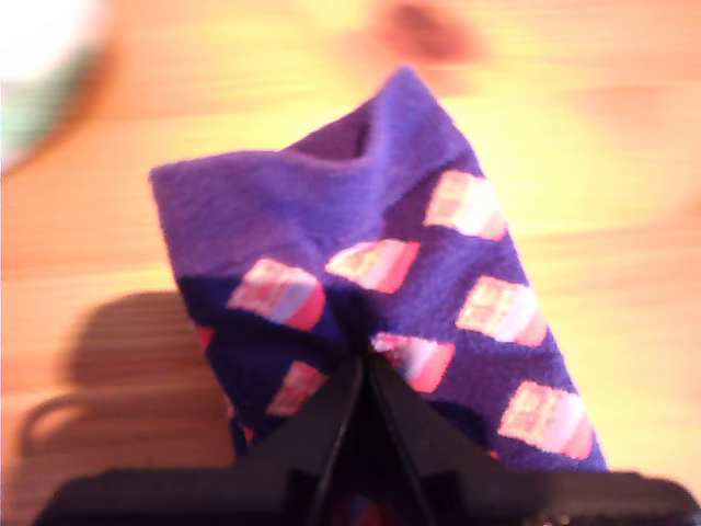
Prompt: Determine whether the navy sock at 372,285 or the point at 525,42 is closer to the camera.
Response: I'd say the navy sock at 372,285.

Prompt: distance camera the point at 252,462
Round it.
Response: Roughly 8 centimeters from the viewpoint.

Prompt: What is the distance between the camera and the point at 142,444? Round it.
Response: Somewhere near 13 centimeters.

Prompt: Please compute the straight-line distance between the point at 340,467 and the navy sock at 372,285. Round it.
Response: 4 centimeters

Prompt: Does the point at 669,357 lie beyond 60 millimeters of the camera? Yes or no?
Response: yes

